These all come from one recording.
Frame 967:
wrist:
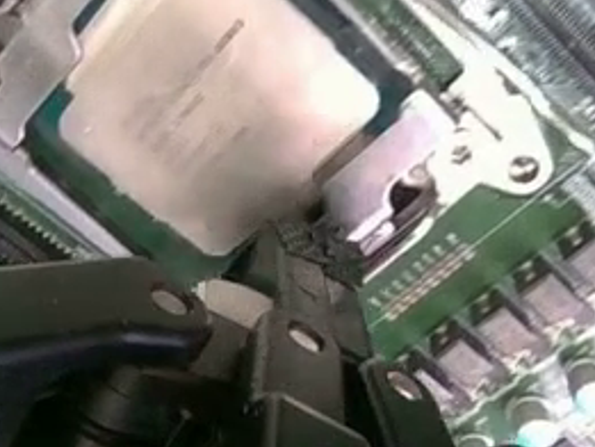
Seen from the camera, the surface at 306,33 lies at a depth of 144 mm.
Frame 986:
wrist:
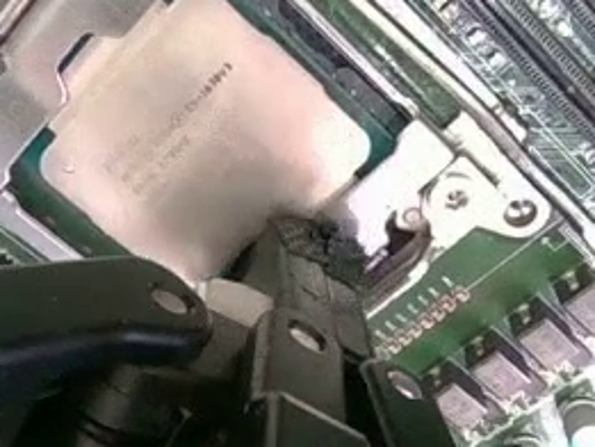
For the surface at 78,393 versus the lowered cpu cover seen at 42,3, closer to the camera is the surface at 78,393.
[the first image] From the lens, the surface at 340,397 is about 112 mm away.
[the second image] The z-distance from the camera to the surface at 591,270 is 163 mm.
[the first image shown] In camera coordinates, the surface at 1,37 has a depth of 150 mm.
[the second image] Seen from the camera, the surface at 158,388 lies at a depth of 105 mm.
